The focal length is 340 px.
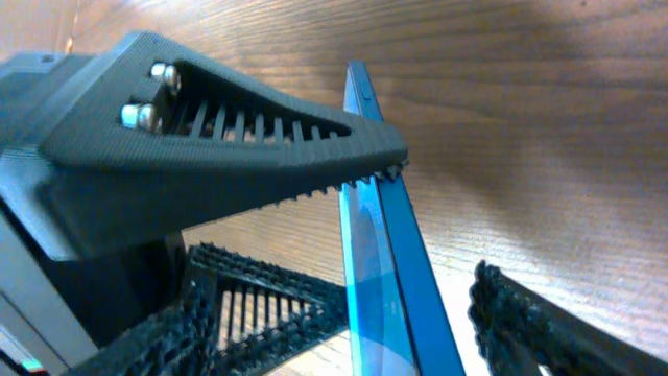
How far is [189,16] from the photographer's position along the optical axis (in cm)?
42.7

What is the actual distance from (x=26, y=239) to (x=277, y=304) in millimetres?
104

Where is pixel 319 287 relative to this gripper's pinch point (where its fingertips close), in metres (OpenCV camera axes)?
(-0.005, 0.009, 0.050)

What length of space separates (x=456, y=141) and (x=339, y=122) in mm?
140

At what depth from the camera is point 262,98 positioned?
0.286ft

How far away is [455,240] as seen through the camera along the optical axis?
202 millimetres

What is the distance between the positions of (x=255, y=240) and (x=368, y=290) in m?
0.227

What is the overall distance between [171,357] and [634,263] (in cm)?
19.2

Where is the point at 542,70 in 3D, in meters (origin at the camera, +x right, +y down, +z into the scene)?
(0.116, -0.063, 0.184)

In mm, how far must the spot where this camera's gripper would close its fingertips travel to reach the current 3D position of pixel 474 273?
131

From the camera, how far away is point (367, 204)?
94mm

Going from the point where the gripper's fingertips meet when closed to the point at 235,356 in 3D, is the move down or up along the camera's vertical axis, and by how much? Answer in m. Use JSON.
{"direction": "down", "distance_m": 0.027}

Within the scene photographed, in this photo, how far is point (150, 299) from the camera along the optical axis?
0.387ft

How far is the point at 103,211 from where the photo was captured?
0.165 feet

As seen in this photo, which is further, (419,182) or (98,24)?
(98,24)

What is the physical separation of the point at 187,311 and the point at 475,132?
0.180m

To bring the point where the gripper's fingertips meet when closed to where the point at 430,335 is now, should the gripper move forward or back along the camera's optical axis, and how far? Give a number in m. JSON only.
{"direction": "back", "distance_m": 0.038}

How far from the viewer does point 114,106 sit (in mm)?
61

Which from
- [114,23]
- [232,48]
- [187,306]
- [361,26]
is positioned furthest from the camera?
[114,23]

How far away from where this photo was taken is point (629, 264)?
0.507ft

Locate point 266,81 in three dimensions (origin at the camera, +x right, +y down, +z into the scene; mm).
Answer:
(-61, -99, 322)

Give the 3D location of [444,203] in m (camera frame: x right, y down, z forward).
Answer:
(0.070, 0.010, 0.208)

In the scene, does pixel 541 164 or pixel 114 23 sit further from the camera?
pixel 114 23

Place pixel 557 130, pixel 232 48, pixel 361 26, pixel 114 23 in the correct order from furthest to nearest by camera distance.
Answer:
1. pixel 114 23
2. pixel 232 48
3. pixel 361 26
4. pixel 557 130

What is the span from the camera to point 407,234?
0.071 metres

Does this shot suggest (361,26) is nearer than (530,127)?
No

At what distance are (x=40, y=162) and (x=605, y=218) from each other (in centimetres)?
20.8
